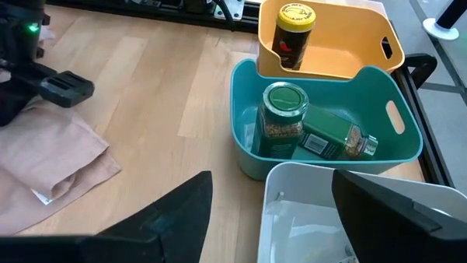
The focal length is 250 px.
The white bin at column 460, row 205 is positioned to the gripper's right.
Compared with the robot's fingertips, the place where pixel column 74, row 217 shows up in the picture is lower.
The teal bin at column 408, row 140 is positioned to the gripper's right.
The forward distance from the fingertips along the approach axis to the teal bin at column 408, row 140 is 16.8cm.
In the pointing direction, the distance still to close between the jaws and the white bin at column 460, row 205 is 10.1cm.
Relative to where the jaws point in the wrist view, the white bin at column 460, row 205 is 8.5cm down.
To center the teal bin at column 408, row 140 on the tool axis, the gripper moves 17.1cm right and 4.5cm down.
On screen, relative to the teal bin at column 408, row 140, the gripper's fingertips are lower.
